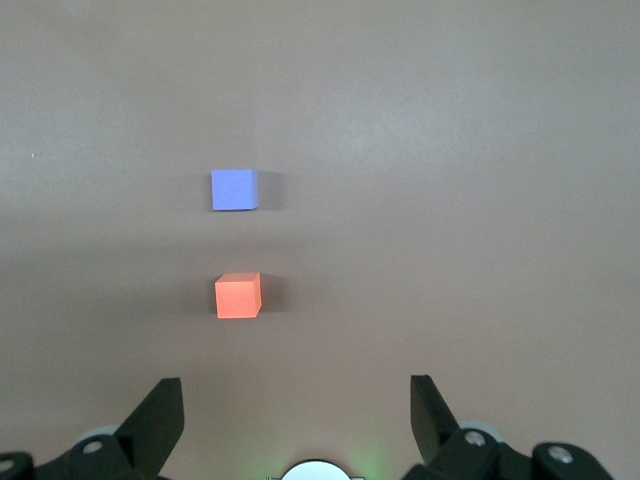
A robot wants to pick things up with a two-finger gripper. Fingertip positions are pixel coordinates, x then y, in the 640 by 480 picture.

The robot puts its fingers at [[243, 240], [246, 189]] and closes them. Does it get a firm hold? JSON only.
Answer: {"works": false, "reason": "finger_hits_object"}

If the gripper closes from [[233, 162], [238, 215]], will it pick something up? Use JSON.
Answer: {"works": true}

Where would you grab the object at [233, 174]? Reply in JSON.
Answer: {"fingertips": [[236, 165], [238, 212]]}

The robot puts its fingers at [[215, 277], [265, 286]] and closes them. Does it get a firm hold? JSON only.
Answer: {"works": true}

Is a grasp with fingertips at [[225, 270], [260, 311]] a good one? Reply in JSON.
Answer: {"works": true}

